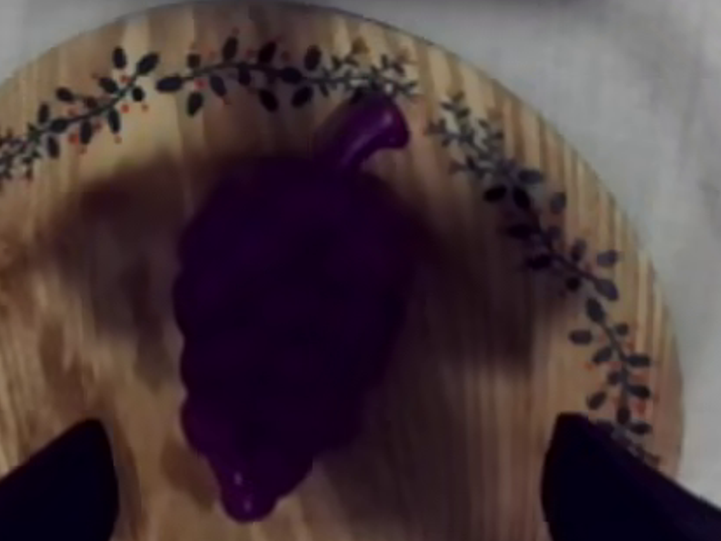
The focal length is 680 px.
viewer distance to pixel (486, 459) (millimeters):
220
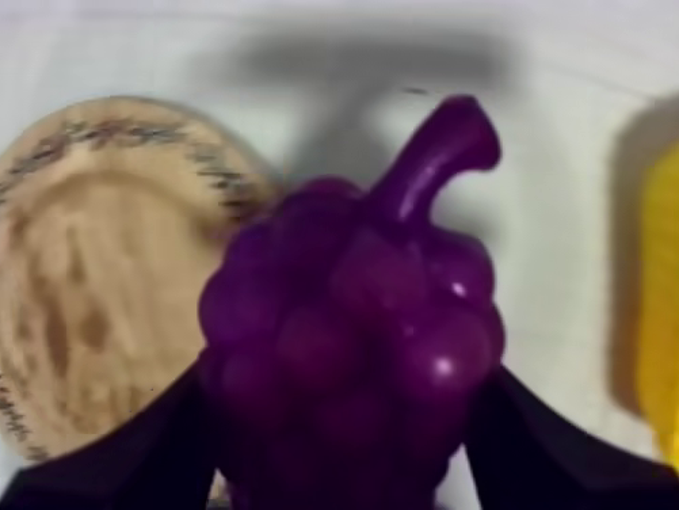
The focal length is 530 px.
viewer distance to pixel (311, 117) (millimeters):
307
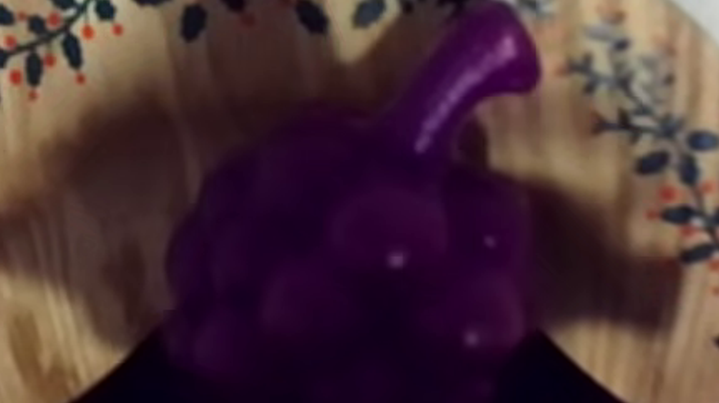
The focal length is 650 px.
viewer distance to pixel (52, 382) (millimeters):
162
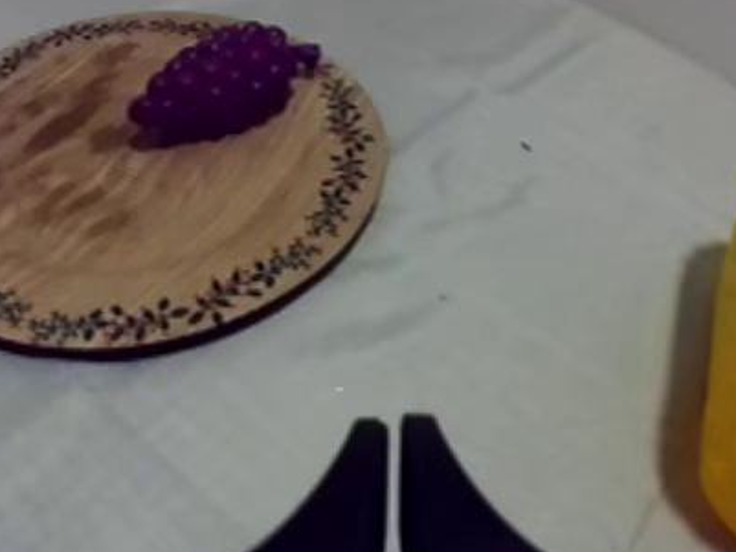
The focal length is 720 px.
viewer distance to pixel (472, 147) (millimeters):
449
